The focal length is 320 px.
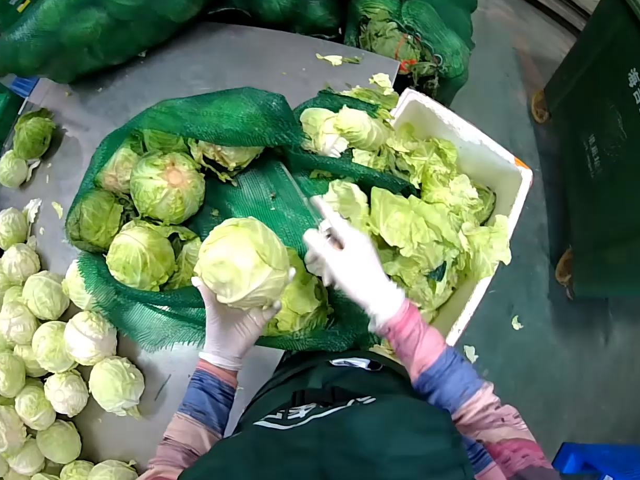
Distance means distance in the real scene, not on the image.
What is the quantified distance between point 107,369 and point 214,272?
1.288ft

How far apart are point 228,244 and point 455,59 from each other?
795mm

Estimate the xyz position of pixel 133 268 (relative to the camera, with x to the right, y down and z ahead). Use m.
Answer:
(-0.332, 0.053, 0.502)

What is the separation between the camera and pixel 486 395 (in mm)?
317

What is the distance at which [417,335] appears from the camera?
0.355m

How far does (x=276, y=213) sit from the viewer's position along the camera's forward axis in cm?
64.7

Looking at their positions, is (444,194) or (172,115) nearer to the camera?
(172,115)

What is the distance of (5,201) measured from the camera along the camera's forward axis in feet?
2.287

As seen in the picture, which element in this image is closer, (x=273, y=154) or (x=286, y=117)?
(x=286, y=117)

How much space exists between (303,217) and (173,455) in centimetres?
48.0

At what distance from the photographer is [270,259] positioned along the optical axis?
37.4 centimetres

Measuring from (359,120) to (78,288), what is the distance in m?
0.665

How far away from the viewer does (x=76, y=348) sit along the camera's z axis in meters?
0.499

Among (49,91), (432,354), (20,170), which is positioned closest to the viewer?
(432,354)

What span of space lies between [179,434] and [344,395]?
0.222 metres

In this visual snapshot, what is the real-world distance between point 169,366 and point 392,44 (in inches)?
37.69

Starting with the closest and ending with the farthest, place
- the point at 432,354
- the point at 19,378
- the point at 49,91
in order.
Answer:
the point at 432,354
the point at 19,378
the point at 49,91

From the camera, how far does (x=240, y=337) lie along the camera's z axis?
42.0cm

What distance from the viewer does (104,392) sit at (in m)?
0.473

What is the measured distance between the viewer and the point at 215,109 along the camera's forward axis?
0.541 meters

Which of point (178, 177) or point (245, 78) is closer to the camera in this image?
point (178, 177)

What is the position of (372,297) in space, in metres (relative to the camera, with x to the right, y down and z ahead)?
(0.063, 0.068, 0.376)

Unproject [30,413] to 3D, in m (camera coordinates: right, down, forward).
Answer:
(-0.636, 0.415, 0.416)
